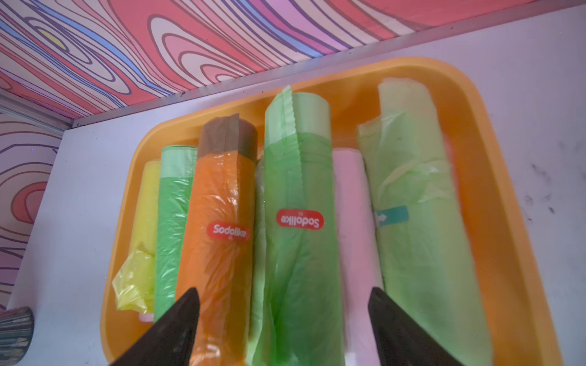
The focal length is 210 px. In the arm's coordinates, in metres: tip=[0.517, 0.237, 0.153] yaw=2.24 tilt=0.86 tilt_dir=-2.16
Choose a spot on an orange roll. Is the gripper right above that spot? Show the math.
Orange roll: pixel (216, 254)
Spot straight below the gripper: (289, 297)
Offset right in the image ≈ -0.049 m
Offset up in the image ≈ 0.019 m
Image right, in the arm's axes = (cos(yaw), sin(yaw)) = (cos(2.24), sin(2.24)) = (-0.620, 0.784)
Image up, in the arm's axes = (-sin(yaw), cos(yaw)) = (-0.784, -0.620)
Move = offset right × image right + offset up × image up = -0.049 × (-0.620, 0.784) + 0.019 × (-0.784, -0.620) = (0.015, -0.050) m
Goal = tip + move = (0.517, 0.237) + (0.015, -0.050) = (0.532, 0.187) m
Length of the move = √(0.015² + (-0.050)²) = 0.052 m
Lined up (within 0.02 m)? 0.052 ≥ 0.02, so no
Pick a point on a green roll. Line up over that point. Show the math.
Green roll: pixel (430, 280)
Spot straight below the gripper: (289, 297)
Offset right in the image ≈ 0.072 m
Offset up in the image ≈ 0.007 m
Image right, in the arm's axes = (cos(yaw), sin(yaw)) = (cos(2.24), sin(2.24)) = (-0.620, 0.784)
Image up, in the arm's axes = (-sin(yaw), cos(yaw)) = (-0.784, -0.620)
Move = offset right × image right + offset up × image up = 0.072 × (-0.620, 0.784) + 0.007 × (-0.784, -0.620) = (-0.050, 0.052) m
Goal = tip + move = (0.517, 0.237) + (-0.050, 0.052) = (0.467, 0.289) m
Length of the move = √((-0.050)² + 0.052²) = 0.072 m
Lined up already (within 0.02 m)? 0.072 ≥ 0.02, so no
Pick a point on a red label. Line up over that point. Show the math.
Red label: pixel (304, 219)
Spot straight below the gripper: (289, 297)
Offset right in the image ≈ 0.009 m
Offset up in the image ≈ 0.036 m
Image right, in the arm's axes = (cos(yaw), sin(yaw)) = (cos(2.24), sin(2.24)) = (-0.620, 0.784)
Image up, in the arm's axes = (-sin(yaw), cos(yaw)) = (-0.784, -0.620)
Move = offset right × image right + offset up × image up = 0.009 × (-0.620, 0.784) + 0.036 × (-0.784, -0.620) = (-0.034, -0.015) m
Goal = tip + move = (0.517, 0.237) + (-0.034, -0.015) = (0.483, 0.222) m
Length of the move = √((-0.034)² + (-0.015)²) = 0.037 m
Lined up already (within 0.02 m)? 0.037 ≥ 0.02, so no
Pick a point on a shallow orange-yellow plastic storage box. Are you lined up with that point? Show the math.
Shallow orange-yellow plastic storage box: pixel (513, 296)
Spot straight below the gripper: (289, 297)
Offset right in the image ≈ 0.117 m
Offset up in the image ≈ -0.002 m
Image right, in the arm's axes = (cos(yaw), sin(yaw)) = (cos(2.24), sin(2.24)) = (-0.620, 0.784)
Image up, in the arm's axes = (-sin(yaw), cos(yaw)) = (-0.784, -0.620)
Move = offset right × image right + offset up × image up = 0.117 × (-0.620, 0.784) + (-0.002) × (-0.784, -0.620) = (-0.071, 0.093) m
Goal = tip + move = (0.517, 0.237) + (-0.071, 0.093) = (0.446, 0.330) m
Length of the move = √((-0.071)² + 0.093²) = 0.117 m
Lined up (within 0.02 m)? 0.117 ≥ 0.02, so no
